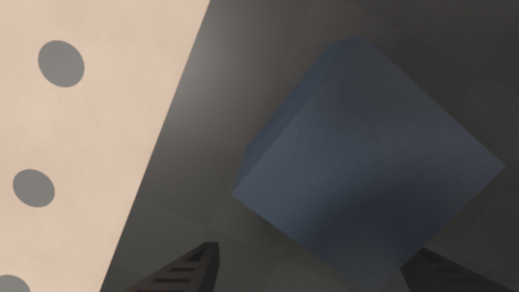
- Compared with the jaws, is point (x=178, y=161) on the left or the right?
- Left.
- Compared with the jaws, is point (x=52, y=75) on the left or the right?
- Left.
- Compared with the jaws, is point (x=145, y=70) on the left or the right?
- Left.
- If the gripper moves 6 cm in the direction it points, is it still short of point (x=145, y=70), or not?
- No.
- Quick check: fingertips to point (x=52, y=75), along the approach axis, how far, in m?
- Around 0.035 m.
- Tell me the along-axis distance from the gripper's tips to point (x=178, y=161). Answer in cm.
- Around 3.4 cm.
